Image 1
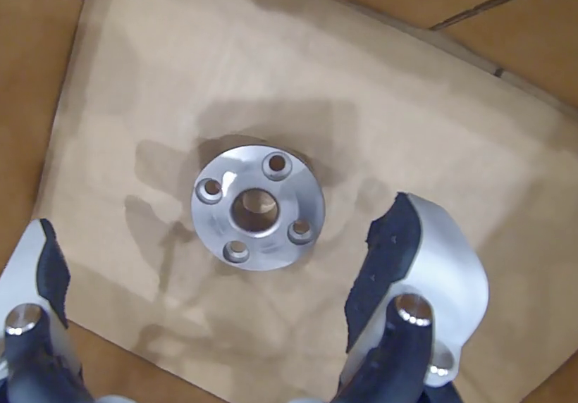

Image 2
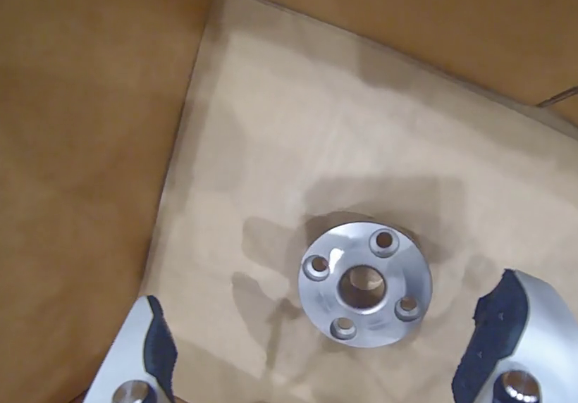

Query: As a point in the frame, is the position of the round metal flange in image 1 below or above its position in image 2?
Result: above
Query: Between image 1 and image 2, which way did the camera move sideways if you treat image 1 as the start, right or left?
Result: left
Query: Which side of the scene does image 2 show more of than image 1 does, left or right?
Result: left
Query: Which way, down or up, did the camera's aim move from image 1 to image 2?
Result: up
